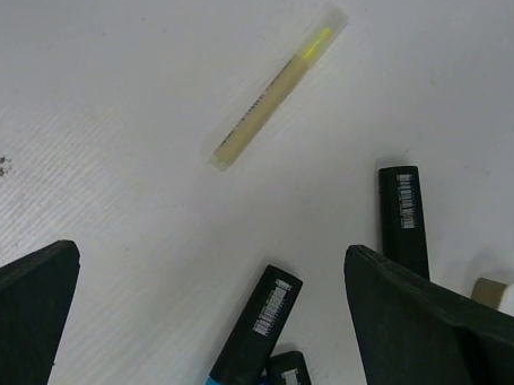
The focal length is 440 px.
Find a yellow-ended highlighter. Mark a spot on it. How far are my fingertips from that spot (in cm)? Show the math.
Where the fingertips would meet: pixel (208, 252), depth ~ 14.9 cm
Yellow-ended highlighter: pixel (323, 34), depth ~ 26.3 cm
Forward = object depth - fingertip depth = 26.3 - 14.9 = 11.4 cm
Right of the fingertips ~ 6.5 cm
Down from the fingertips ~ -11.7 cm
Total distance = sqrt(forward**2 + right**2 + down**2) = sqrt(11.4**2 + 6.5**2 + (-11.7)**2) = 17.6 cm
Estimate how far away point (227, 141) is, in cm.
25.6
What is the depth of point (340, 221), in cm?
27.0
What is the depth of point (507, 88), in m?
0.283
